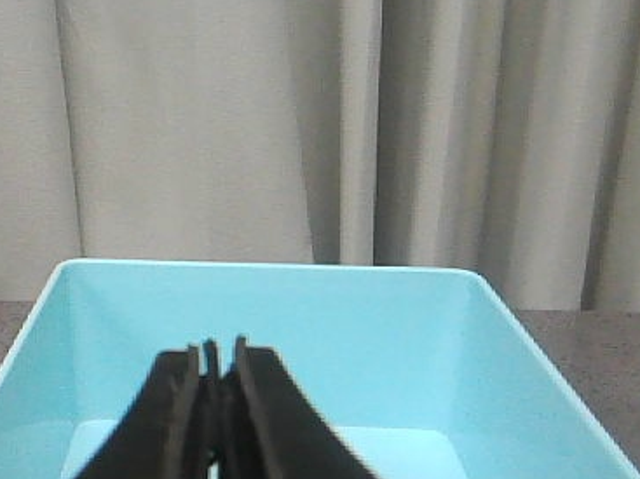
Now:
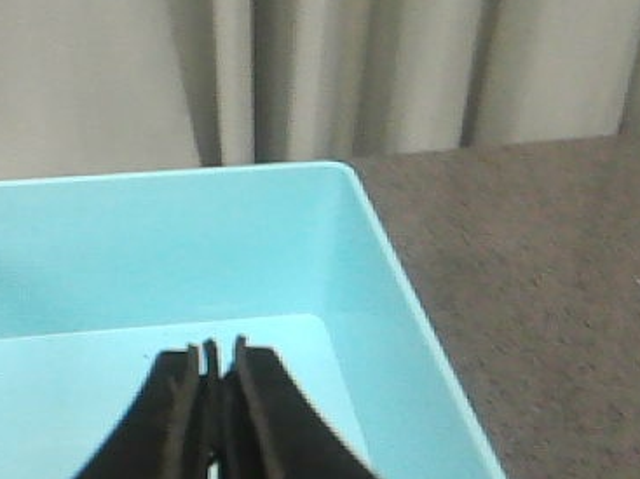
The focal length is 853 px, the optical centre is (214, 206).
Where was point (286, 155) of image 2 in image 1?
hidden
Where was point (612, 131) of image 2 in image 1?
out of view
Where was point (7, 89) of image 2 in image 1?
[150, 210]
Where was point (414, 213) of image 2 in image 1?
hidden
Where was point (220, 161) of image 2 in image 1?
hidden
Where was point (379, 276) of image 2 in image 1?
[513, 369]
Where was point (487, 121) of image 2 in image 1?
[609, 290]
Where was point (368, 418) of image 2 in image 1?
out of view
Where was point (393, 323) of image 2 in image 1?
[528, 411]
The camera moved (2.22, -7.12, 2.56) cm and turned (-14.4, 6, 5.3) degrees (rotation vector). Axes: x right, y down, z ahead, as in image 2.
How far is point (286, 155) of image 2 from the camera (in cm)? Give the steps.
Same point in image 1: hidden, so can't triangulate
Depth ≈ 70.4 cm
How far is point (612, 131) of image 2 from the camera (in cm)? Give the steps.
Same point in image 1: out of view, so can't triangulate
Depth ≈ 71.1 cm
